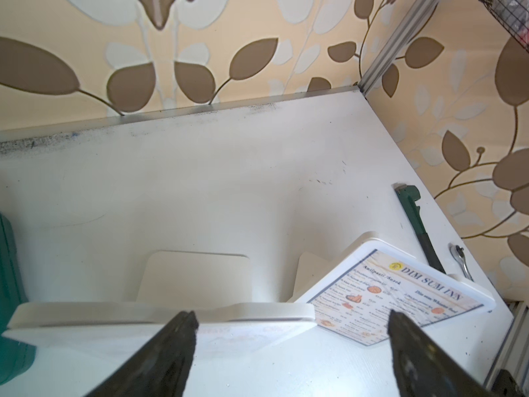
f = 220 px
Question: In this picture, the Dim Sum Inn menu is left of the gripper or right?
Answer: right

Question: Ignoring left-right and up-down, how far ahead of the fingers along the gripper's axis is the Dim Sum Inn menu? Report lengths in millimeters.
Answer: 119 mm

